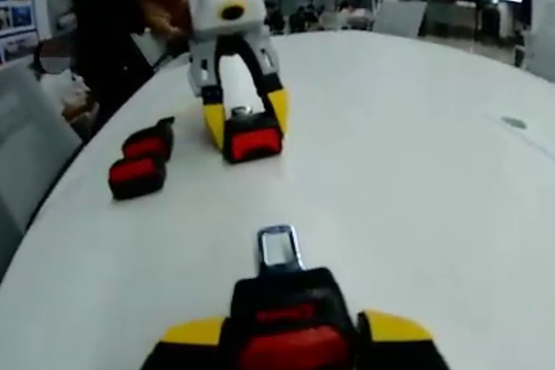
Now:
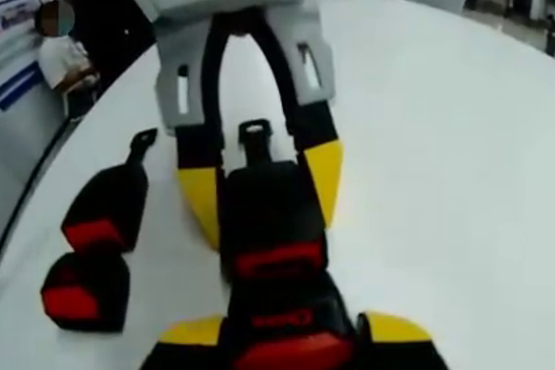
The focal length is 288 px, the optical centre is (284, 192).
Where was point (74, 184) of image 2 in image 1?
[113, 149]
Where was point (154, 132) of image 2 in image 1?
[172, 118]
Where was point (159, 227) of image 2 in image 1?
[184, 153]
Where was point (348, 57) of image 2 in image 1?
[308, 73]
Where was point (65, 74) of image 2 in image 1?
[63, 110]
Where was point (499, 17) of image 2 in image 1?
[471, 40]
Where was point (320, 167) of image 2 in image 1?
[277, 104]
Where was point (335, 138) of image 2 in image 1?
[282, 87]
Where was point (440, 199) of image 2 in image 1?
[356, 127]
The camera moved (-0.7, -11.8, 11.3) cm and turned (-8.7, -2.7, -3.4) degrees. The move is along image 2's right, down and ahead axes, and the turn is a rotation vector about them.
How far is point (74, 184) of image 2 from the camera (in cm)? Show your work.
In image 1: (113, 149)
Lens distortion: too large to triangulate
Depth by eye: about 23.1 cm
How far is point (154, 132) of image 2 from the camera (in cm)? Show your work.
In image 1: (172, 118)
Lens distortion: too large to triangulate
Depth by eye: about 27.2 cm
